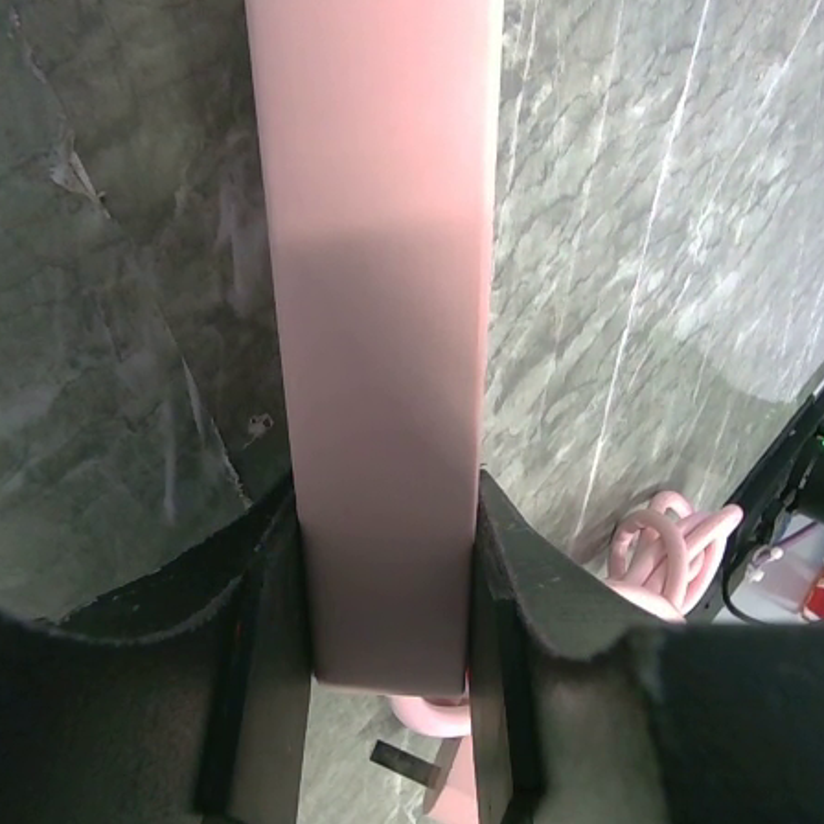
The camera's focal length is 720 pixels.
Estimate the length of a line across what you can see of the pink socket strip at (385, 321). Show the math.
Physical size ≈ 2.6 cm
Edge pixels: (278, 321), (486, 321)
Size in the image = 486 − 278 = 208 px
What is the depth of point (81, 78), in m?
0.093
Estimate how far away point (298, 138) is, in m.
0.080
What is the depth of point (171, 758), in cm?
6.1
